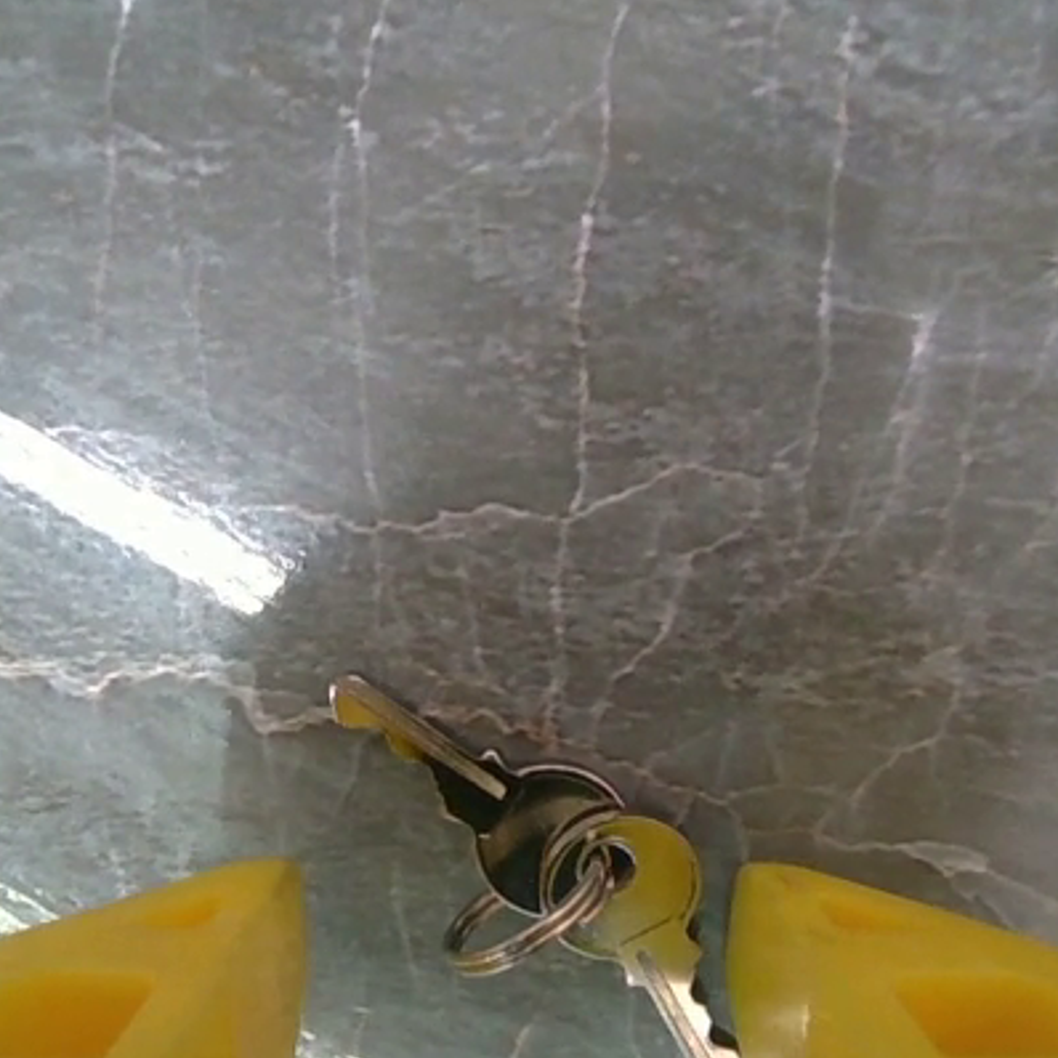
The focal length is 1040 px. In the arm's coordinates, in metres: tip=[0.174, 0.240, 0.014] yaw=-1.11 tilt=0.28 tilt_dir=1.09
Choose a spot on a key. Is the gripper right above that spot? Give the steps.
Key: pixel (416, 735)
Where the gripper would land: (523, 904)
Error right in the picture ≈ -0.010 m
Error up in the picture ≈ 0.015 m
Picture right, in the arm's axes = (cos(yaw), sin(yaw)) = (cos(-1.11), sin(-1.11)) = (0.445, -0.896)
Picture up, in the arm's axes = (-sin(yaw), cos(yaw)) = (0.896, 0.445)
Move = error right · picture right + error up · picture up = -0.010 · (0.445, -0.896) + 0.015 · (0.896, 0.445) = (0.009, 0.016) m
New position = tip + move = (0.174, 0.240) + (0.009, 0.016) = (0.183, 0.256) m
Distance to move = √(0.009² + 0.016²) = 0.018 m
Lined up (within 0.02 m)? 0.018 < 0.02, so yes
